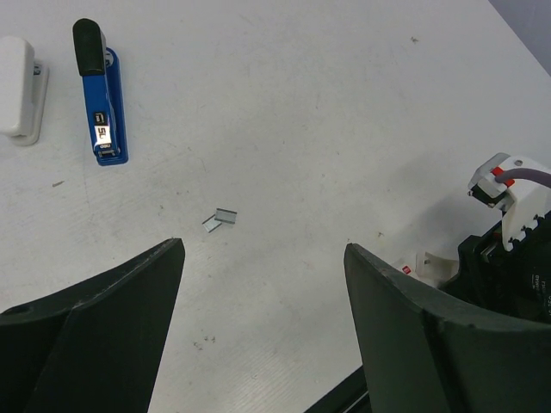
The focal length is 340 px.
How far apart, point to point, are the white stapler at (19, 86) and the surface at (528, 64)? (in cm) 70.9 centimetres
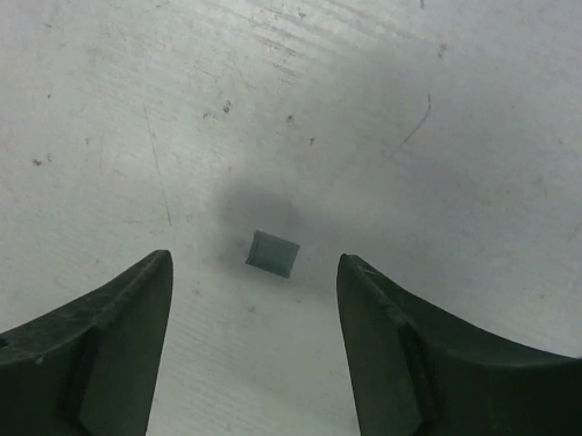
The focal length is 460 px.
How far apart, point to point, are the surface at (34, 386) and the worktop at (68, 68)? (in cm) 14.8 centimetres
